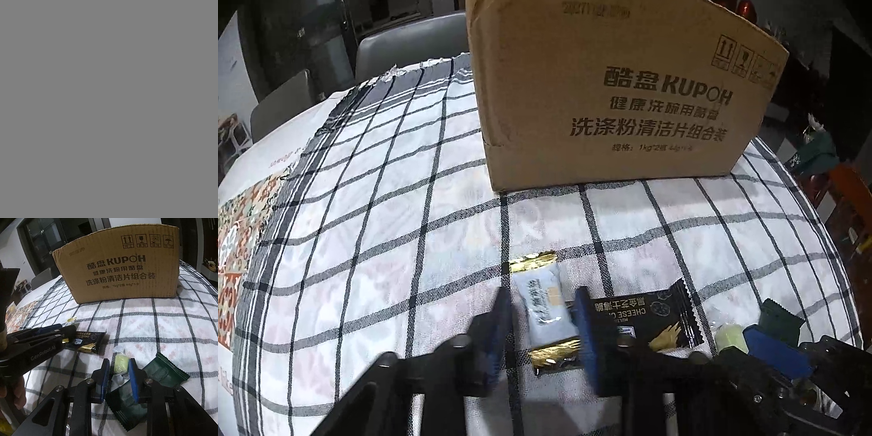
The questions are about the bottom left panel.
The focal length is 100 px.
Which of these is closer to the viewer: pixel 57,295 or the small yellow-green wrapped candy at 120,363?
The small yellow-green wrapped candy at 120,363.
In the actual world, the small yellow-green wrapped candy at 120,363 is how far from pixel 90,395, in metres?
Best guess: 0.068 metres.
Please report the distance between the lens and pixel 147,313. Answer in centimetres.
Close to 17.2 centimetres.
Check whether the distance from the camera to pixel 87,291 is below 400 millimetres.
yes
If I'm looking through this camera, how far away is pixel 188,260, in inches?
About 69.0 inches.
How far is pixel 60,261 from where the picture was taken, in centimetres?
Roughly 15.7 centimetres from the viewpoint.
